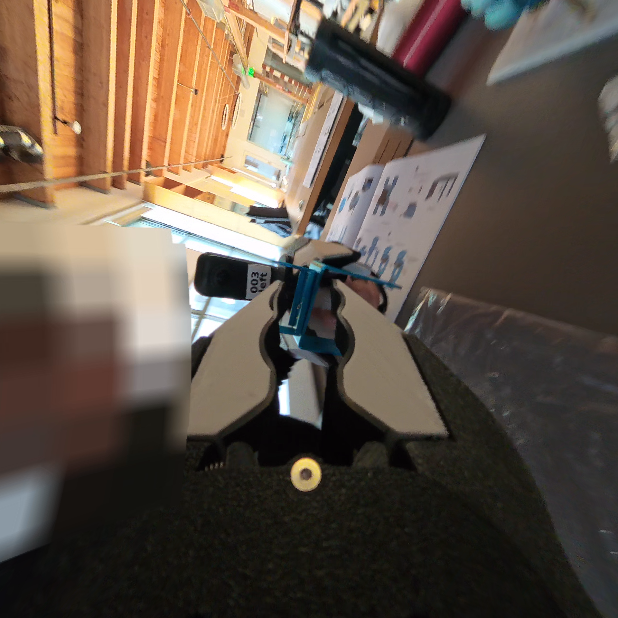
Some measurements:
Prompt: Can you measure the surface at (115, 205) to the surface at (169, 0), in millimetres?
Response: 3819mm

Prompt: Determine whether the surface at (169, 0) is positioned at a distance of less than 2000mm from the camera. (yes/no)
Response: no

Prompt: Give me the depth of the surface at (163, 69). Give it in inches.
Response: 189.0in

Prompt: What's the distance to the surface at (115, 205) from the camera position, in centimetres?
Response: 373.7cm

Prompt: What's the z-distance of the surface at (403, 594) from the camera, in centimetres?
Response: 3.8cm

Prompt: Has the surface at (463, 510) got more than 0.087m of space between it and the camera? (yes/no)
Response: no

